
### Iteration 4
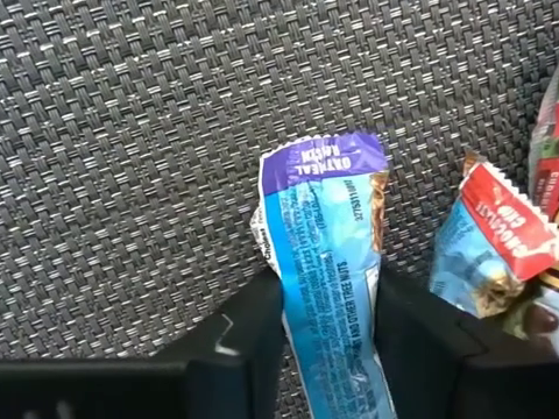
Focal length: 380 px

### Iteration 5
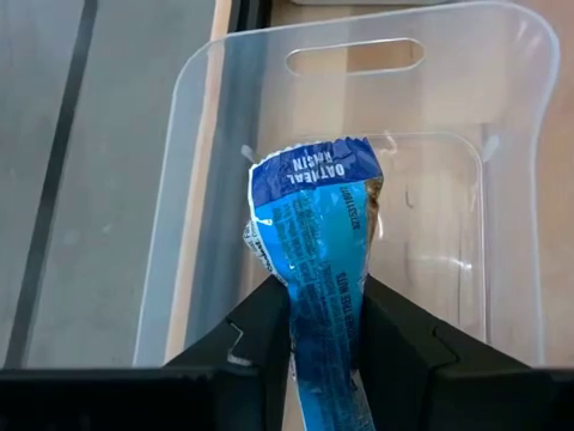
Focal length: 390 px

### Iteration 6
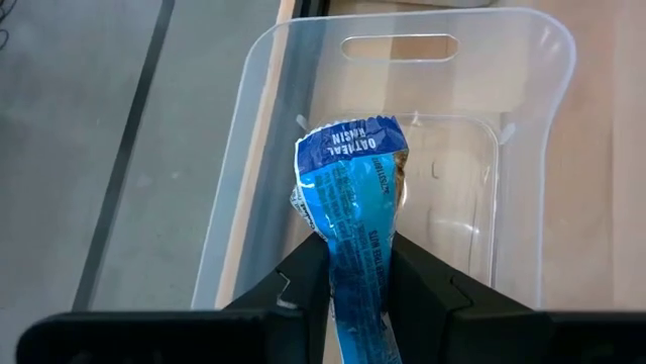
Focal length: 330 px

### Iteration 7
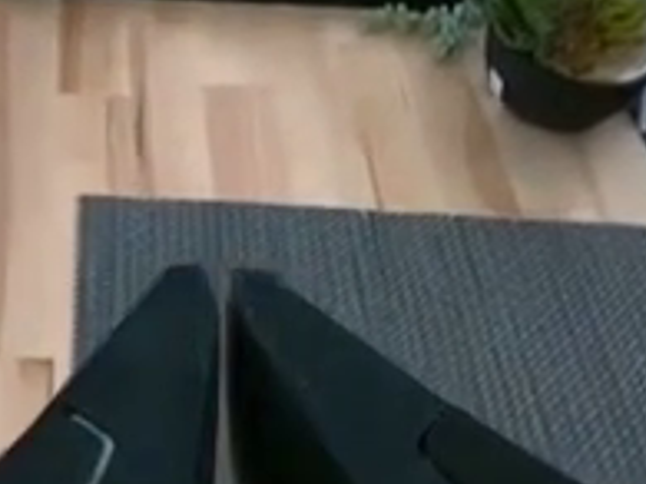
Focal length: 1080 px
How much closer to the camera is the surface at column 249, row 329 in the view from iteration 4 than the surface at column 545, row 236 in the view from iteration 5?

0.115 m

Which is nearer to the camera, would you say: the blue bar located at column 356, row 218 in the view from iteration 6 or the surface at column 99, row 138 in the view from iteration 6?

The blue bar located at column 356, row 218 in the view from iteration 6

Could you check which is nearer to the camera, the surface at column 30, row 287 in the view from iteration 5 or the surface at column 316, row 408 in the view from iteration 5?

The surface at column 316, row 408 in the view from iteration 5

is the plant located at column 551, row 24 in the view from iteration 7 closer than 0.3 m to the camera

No

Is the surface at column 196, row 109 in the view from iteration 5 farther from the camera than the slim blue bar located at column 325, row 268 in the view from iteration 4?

Yes

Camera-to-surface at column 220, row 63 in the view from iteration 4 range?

0.091 m

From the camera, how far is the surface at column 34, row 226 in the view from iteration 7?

0.553 m

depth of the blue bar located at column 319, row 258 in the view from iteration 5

0.085 m

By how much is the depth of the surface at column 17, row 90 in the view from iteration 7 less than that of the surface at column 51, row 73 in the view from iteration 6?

1.021 m

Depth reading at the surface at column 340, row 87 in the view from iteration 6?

0.233 m

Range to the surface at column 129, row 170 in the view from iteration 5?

1.317 m

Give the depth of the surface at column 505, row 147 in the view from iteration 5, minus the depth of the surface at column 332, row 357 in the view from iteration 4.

0.106 m

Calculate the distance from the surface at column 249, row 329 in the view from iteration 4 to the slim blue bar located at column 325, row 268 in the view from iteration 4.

0.026 m

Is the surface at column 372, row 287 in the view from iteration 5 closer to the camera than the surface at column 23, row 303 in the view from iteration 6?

Yes

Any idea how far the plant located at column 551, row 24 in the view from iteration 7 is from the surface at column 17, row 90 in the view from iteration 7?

0.312 m

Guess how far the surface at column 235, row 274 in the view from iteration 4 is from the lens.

0.107 m

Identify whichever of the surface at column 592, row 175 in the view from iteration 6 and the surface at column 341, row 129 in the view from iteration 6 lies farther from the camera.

The surface at column 592, row 175 in the view from iteration 6

